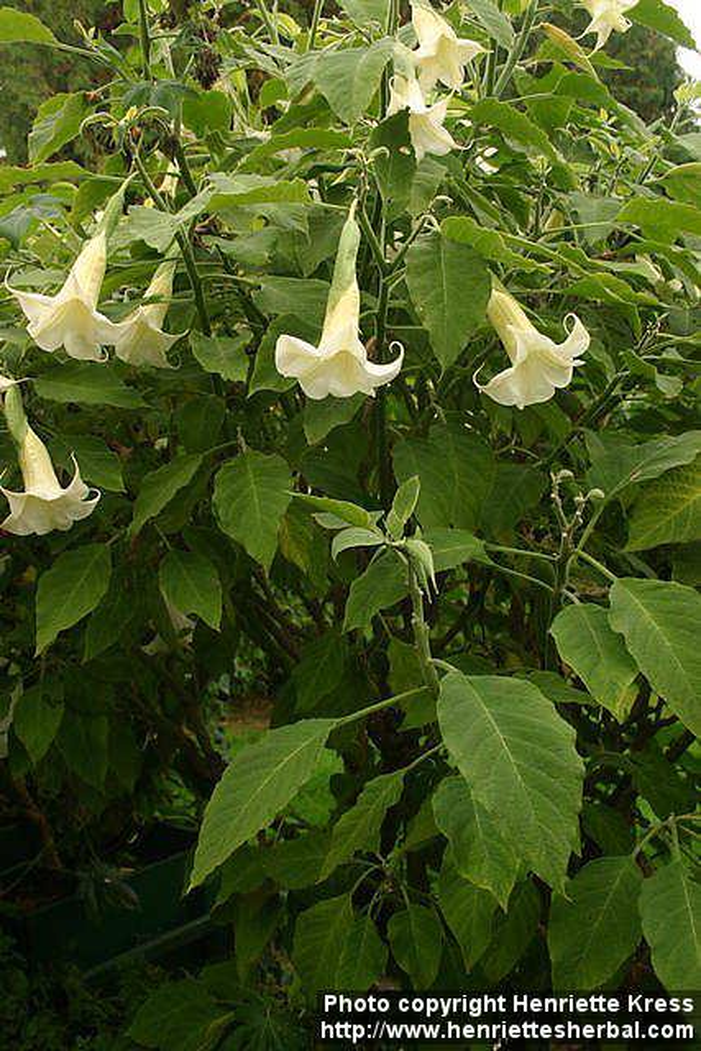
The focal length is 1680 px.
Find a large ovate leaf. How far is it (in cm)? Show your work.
Position in the image: (516, 764)
Edge pixels: (458, 672), (563, 884)
Size in pixels = sqrt((563 - 458)^2 + (884 - 672)^2) = 237 px
Actual size ≈ 24.3 cm
Distance = focal length * actual size / size in pixels = 1680 * 24.3 / 237 = 172.3 cm
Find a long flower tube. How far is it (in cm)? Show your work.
Position in the image: (337, 337)
Edge pixels: (327, 396), (353, 206)
Size in pixels = sqrt((353 - 327)^2 + (396 - 206)^2) = 192 px
Actual size ≈ 22.8 cm
Distance = focal length * actual size / size in pixels = 1680 * 22.8 / 192 = 199.5 cm
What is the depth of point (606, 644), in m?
1.974
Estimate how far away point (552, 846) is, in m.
1.675
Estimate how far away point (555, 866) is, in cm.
166.8
